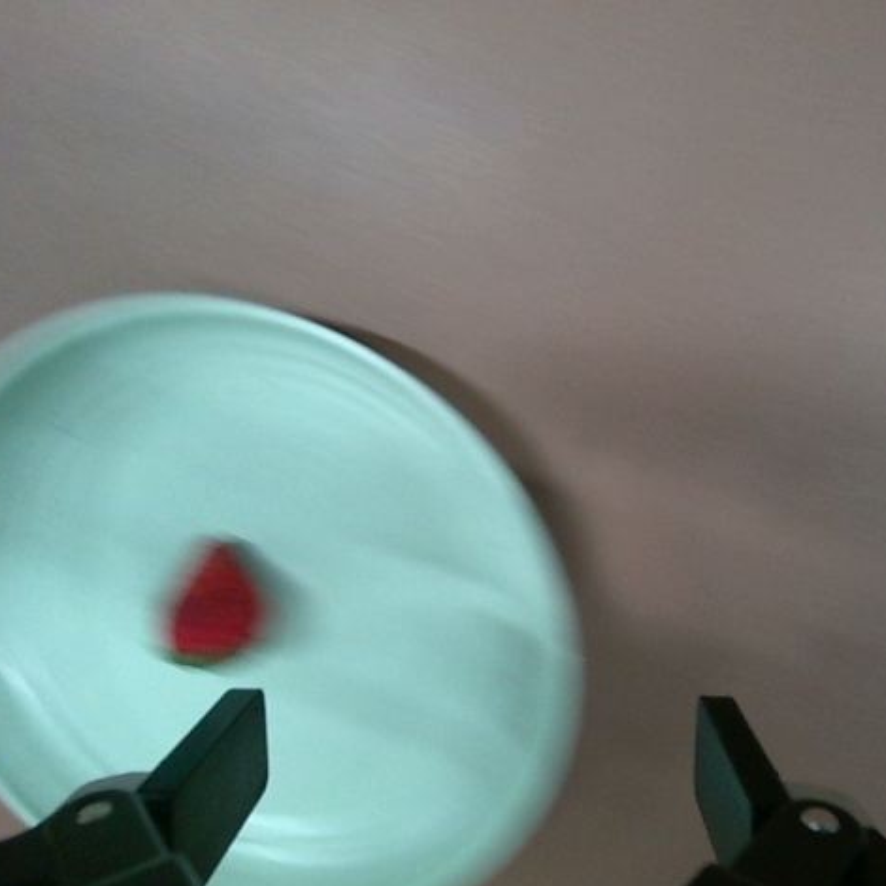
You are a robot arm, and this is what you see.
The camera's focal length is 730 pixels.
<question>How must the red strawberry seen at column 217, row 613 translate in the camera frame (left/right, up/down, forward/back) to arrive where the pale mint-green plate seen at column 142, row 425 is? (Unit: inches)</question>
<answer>left: 0.7, up: 2.2 and back: 0.4</answer>
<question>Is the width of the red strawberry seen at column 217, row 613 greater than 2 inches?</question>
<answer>No</answer>
